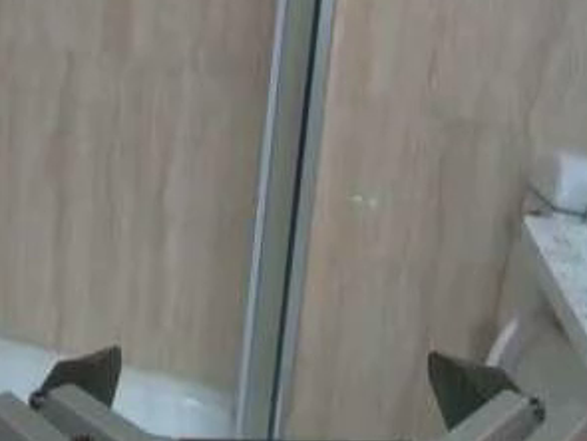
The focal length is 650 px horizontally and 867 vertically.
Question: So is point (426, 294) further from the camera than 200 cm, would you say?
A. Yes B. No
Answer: B. No

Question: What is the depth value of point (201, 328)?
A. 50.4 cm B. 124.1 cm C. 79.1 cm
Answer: B. 124.1 cm

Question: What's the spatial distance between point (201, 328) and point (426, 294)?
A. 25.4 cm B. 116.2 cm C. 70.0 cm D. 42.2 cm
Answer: D. 42.2 cm

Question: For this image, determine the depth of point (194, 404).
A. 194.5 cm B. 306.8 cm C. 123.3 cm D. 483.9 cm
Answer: C. 123.3 cm

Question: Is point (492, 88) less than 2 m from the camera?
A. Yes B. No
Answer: A. Yes

